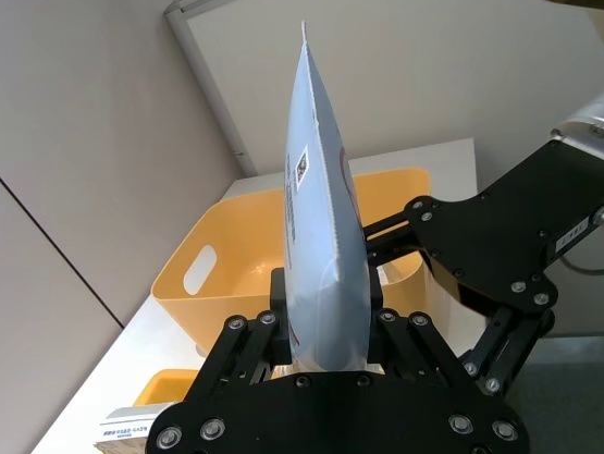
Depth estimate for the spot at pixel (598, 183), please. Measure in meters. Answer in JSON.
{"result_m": 0.198}
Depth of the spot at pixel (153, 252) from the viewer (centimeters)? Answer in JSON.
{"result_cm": 74.2}
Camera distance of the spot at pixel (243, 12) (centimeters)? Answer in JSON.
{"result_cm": 75.6}
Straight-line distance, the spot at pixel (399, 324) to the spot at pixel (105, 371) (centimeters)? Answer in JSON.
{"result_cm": 55.4}
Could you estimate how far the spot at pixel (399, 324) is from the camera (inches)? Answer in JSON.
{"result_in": 6.0}
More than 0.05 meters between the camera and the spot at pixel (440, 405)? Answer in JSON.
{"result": true}
